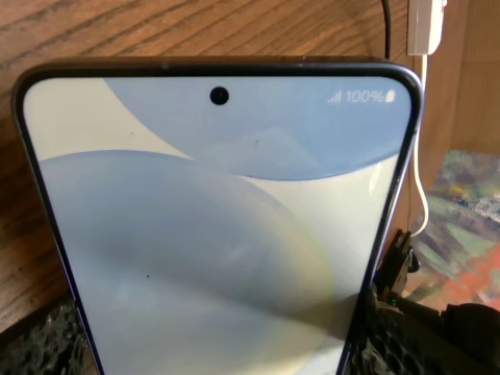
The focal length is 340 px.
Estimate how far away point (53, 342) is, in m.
0.07
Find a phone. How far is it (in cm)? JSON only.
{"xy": [219, 165], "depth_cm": 6.5}
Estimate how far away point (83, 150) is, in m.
0.06
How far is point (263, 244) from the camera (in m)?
0.07
